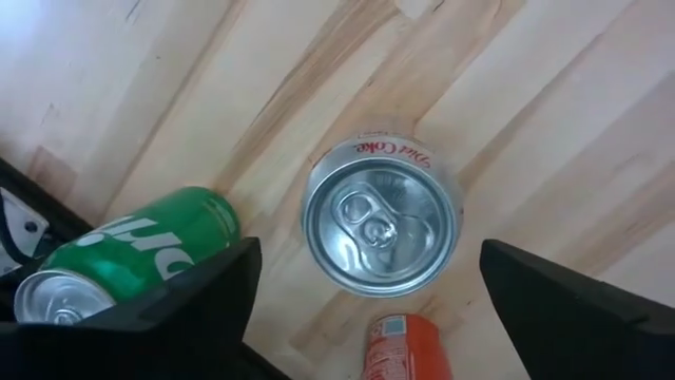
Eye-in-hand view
If I'm facing the camera, should I look to my right or left of the red can at (x=404, y=348) to find the green can at (x=139, y=249)? Answer: right
To set a cup at the far right of the pair in the image, next to which object should it go, the green can at (x=139, y=249) or the red can at (x=404, y=348)? Answer: the red can
Towing the red can at (x=404, y=348) and the silver-white can at (x=383, y=211) away from the lens together, is the red can at (x=404, y=348) the trailing one? Answer: no
After applying np.flipud to the image, which would appear lower, the green can at (x=139, y=249) or the red can at (x=404, y=348)? Answer: the green can
A gripper starting at the camera moves straight at a fixed speed. Which of the red can at (x=404, y=348) or the silver-white can at (x=383, y=211) takes more time to reach? Answer: the red can
If the picture loses rows of pixels from its top, does the red can at (x=404, y=348) outlast the green can at (x=139, y=249)? Answer: yes
